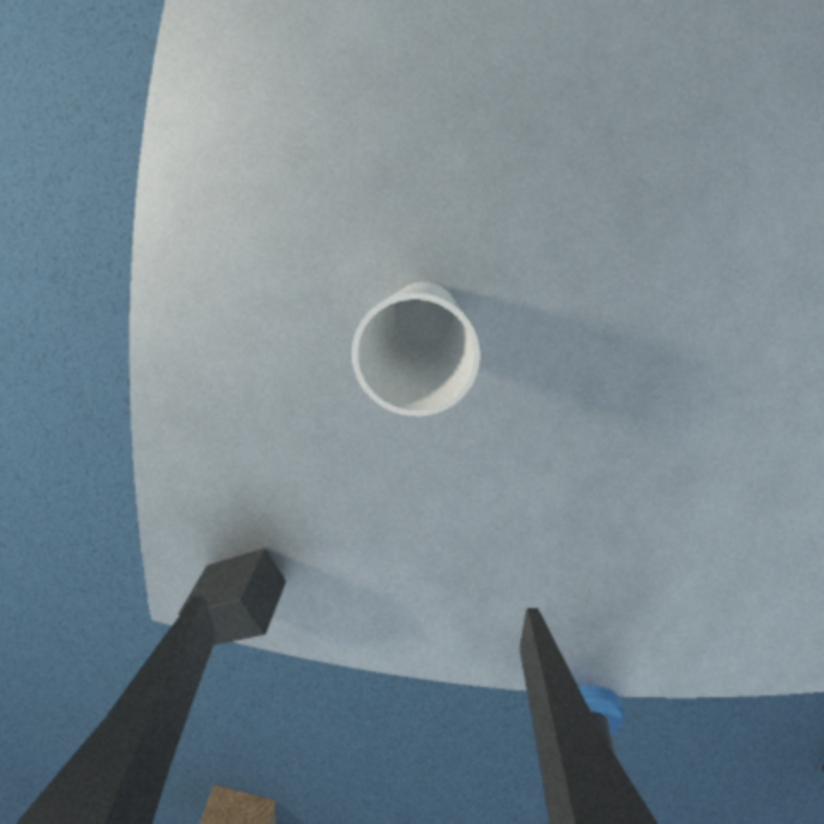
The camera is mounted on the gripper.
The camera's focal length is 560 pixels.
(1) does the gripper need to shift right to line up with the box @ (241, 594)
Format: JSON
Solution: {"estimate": false}
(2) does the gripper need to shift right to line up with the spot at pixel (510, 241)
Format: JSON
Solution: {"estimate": true}
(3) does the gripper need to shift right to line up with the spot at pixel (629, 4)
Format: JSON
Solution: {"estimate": true}
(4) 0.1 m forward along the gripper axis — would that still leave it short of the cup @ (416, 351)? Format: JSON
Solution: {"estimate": true}
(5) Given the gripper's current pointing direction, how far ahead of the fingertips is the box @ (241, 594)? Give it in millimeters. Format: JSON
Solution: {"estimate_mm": 232}
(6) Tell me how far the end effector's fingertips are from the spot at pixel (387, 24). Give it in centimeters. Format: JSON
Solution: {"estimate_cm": 35.9}
